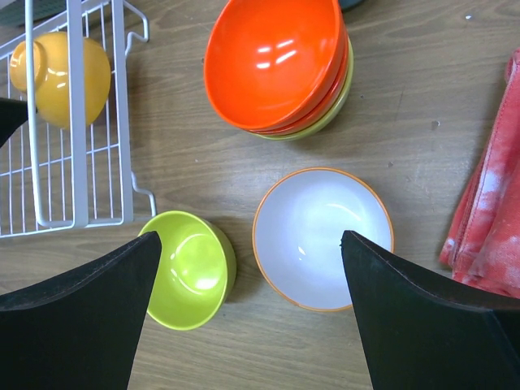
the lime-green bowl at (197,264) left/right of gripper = left
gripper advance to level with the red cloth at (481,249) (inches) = 1
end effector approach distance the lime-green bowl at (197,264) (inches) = 3
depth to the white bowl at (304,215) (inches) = 12
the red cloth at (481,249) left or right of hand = right
